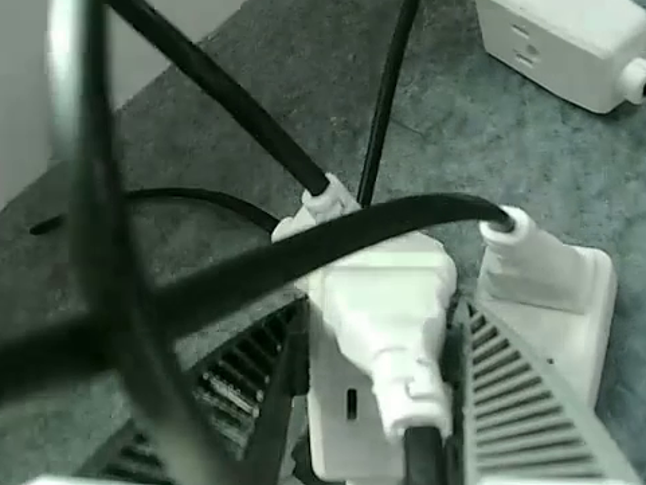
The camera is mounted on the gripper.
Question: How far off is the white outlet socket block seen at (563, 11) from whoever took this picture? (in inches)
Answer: about 6.2 inches

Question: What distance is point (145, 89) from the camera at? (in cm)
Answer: about 26.3 centimetres

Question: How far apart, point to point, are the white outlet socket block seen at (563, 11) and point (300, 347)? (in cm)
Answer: about 11.5 centimetres

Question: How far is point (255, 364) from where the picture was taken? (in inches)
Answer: about 4.2 inches

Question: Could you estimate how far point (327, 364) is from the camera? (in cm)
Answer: about 11.8 centimetres

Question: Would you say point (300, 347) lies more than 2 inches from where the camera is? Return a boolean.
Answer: true

